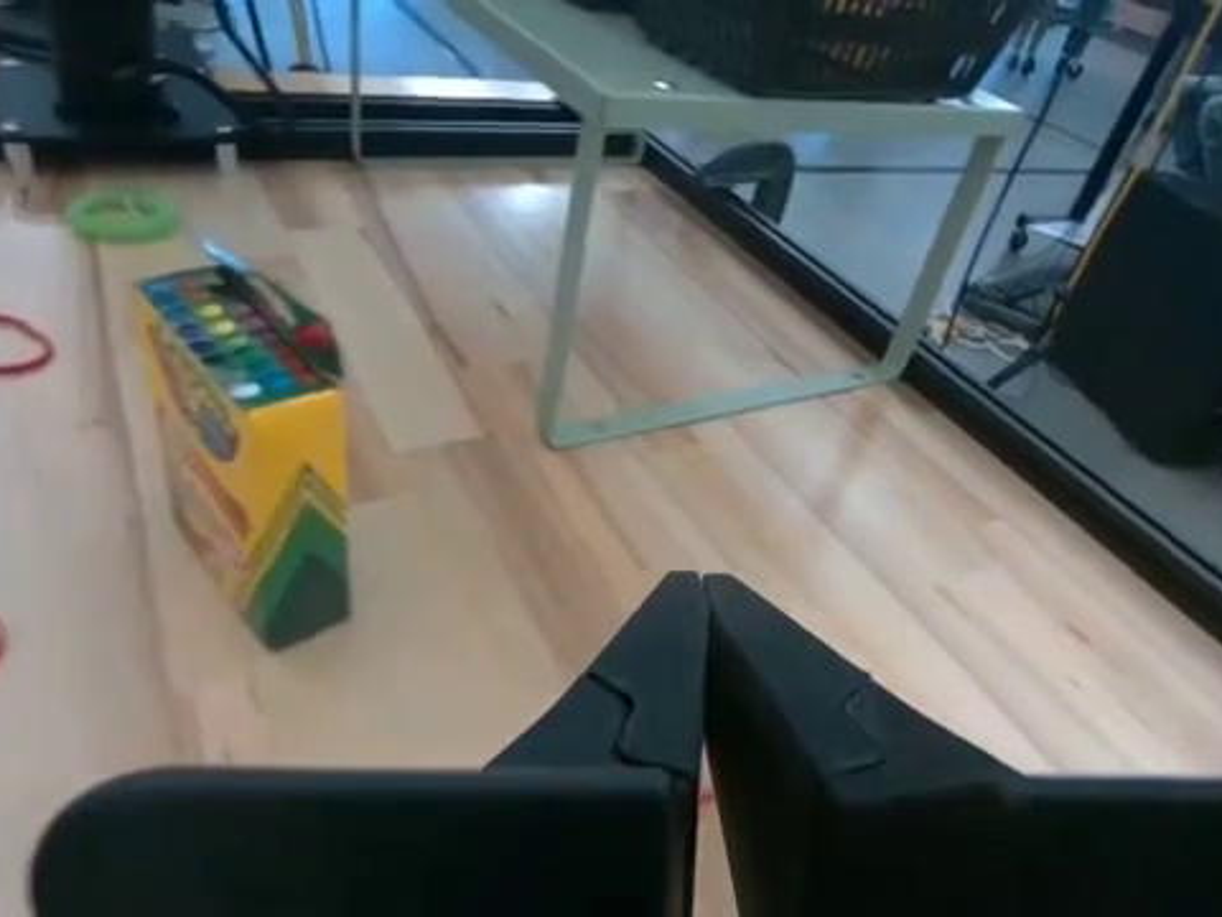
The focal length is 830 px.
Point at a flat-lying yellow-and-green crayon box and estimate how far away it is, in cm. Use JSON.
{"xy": [243, 368], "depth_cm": 21.3}
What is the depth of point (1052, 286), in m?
2.74
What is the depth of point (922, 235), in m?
3.10
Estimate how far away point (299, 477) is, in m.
0.22
